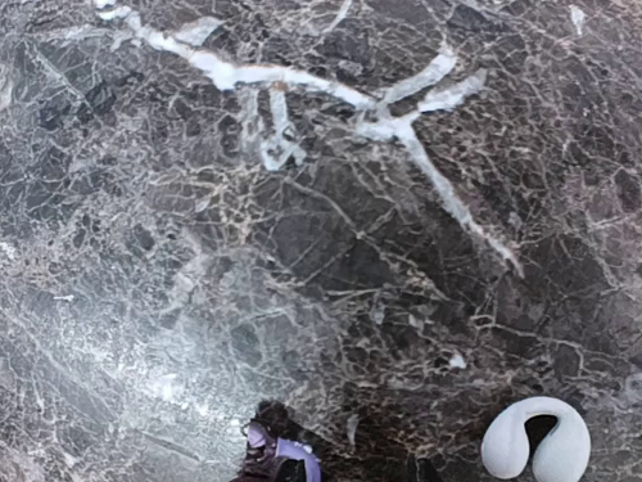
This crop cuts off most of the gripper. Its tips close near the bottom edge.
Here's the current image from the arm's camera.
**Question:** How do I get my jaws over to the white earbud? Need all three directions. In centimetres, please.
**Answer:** Seen from the gripper's frame, the fingertips reach the white earbud by moving 5.1 centimetres to the right, 0.3 centimetres up and 0.0 centimetres forward.

